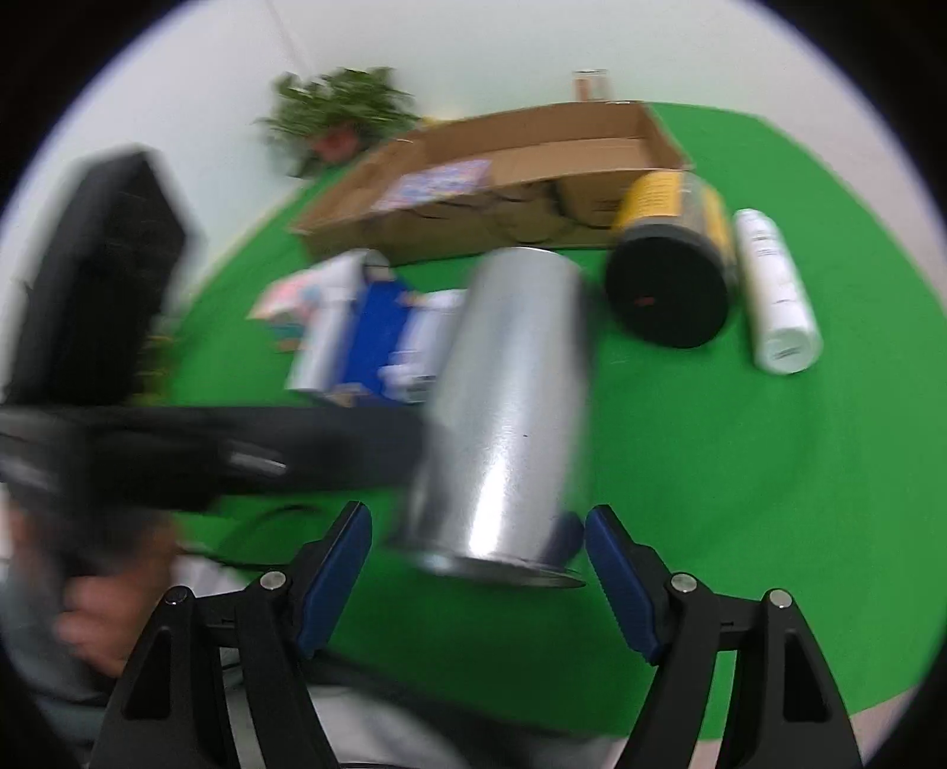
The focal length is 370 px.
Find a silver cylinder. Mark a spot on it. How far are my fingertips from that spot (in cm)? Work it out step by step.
Where the fingertips would meet: at (476, 509), depth ≈ 12.9 cm
Silver cylinder: at (488, 513), depth ≈ 11.7 cm
Forward = object depth − fingertip depth = 11.7 − 12.9 = -1.2 cm
Right of the fingertips ≈ 0.4 cm
Down from the fingertips ≈ -0.2 cm
Total distance = √(forward² + right² + down²) = √((-1.2)² + 0.4² + (-0.2)²) = 1.3 cm
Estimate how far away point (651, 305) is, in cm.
19.1
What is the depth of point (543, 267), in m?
0.17
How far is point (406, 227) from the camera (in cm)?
30.5
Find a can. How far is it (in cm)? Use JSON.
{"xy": [672, 260], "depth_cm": 15.9}
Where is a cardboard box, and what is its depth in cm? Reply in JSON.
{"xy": [563, 164], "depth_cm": 40.5}
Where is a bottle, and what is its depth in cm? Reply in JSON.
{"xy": [764, 244], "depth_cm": 18.6}
